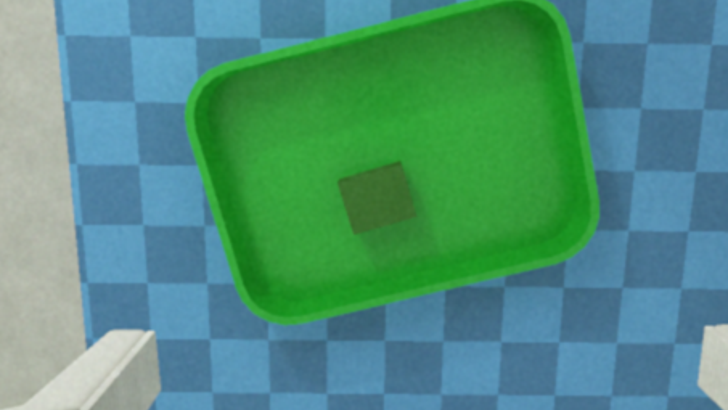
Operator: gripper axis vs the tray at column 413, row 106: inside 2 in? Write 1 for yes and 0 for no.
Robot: 1
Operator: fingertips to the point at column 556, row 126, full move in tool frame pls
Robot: It needs 4.8 in to the right, 0.5 in up and 12.5 in forward.
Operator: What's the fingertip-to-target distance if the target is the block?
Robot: That's about 11.8 in.
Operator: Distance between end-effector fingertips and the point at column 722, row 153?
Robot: 16.0 in.
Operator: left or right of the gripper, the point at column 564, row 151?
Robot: Right!
